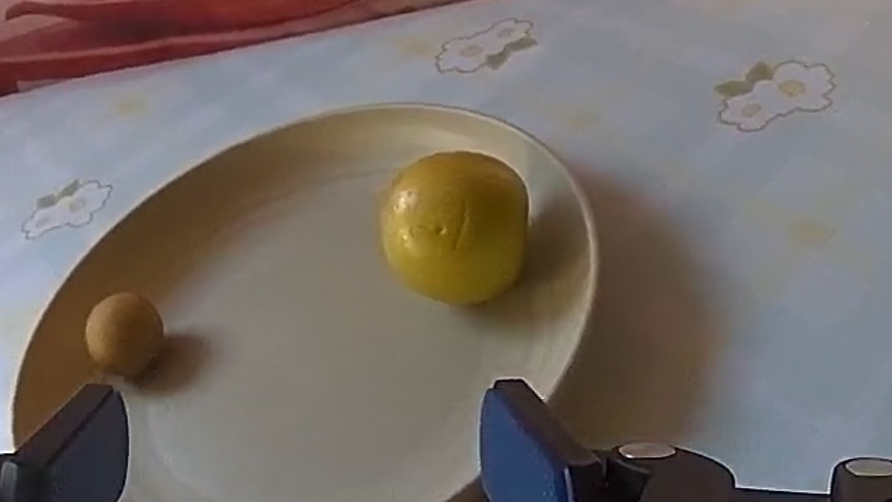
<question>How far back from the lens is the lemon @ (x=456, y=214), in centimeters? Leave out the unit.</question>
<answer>30.0</answer>
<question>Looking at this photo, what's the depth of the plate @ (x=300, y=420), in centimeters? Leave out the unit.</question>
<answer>31.2</answer>
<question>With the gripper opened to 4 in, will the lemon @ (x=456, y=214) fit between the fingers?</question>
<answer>yes</answer>
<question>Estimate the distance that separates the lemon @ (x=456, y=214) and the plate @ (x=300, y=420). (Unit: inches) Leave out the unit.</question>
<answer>3.1</answer>
